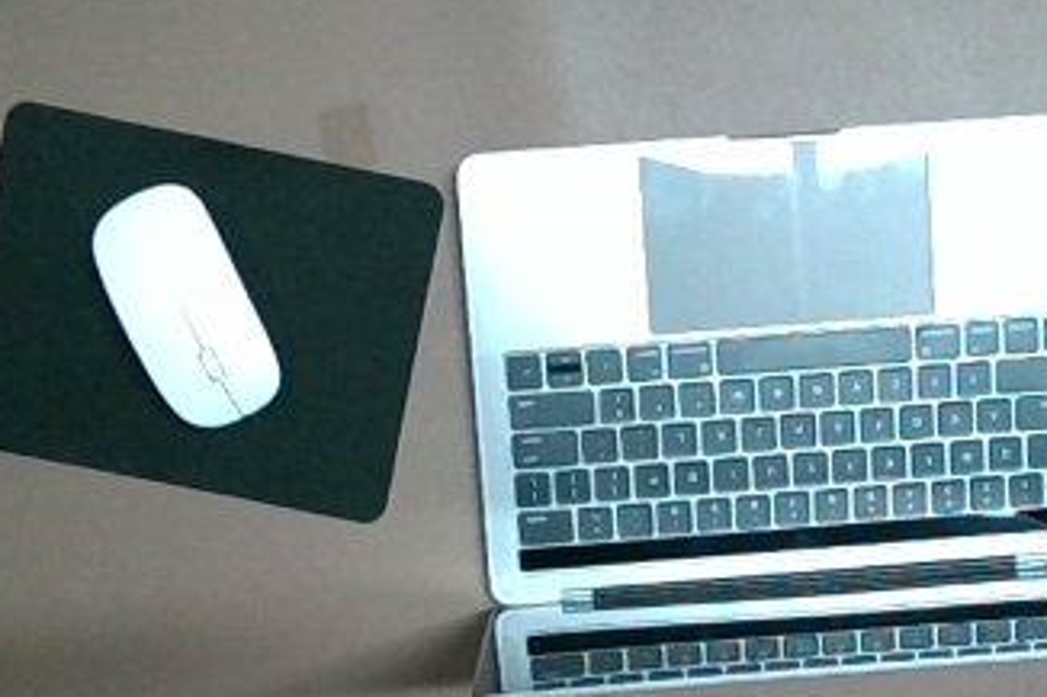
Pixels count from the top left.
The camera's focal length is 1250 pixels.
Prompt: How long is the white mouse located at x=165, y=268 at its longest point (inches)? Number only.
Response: 4.3

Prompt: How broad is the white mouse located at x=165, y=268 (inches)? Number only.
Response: 2.2

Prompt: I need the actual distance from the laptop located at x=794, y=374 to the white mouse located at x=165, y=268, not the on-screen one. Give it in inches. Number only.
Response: 11.5

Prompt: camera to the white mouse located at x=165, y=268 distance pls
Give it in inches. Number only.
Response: 21.9

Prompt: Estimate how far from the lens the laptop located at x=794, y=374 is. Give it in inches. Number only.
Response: 23.0

